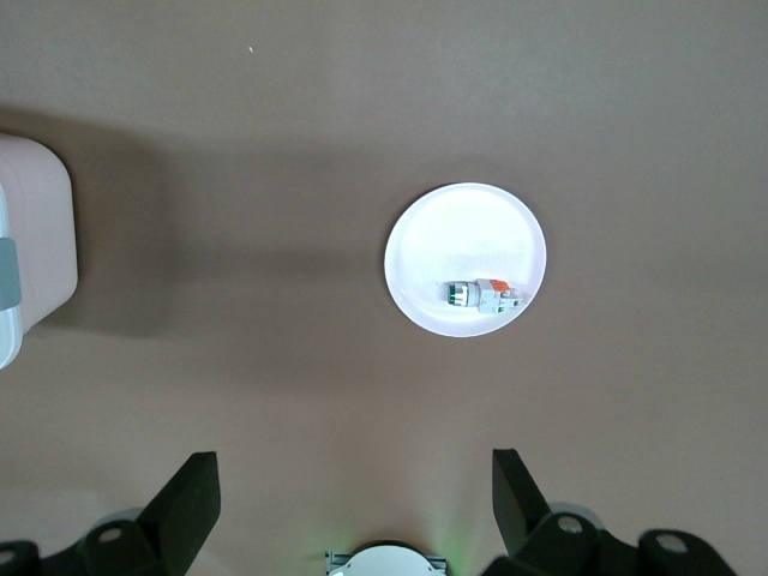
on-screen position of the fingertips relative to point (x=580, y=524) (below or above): Above
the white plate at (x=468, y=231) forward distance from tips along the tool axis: 38.2 cm
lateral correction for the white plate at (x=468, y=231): Right by 10.9 cm
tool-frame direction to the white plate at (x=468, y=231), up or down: Up
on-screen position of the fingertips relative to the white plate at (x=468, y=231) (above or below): Below
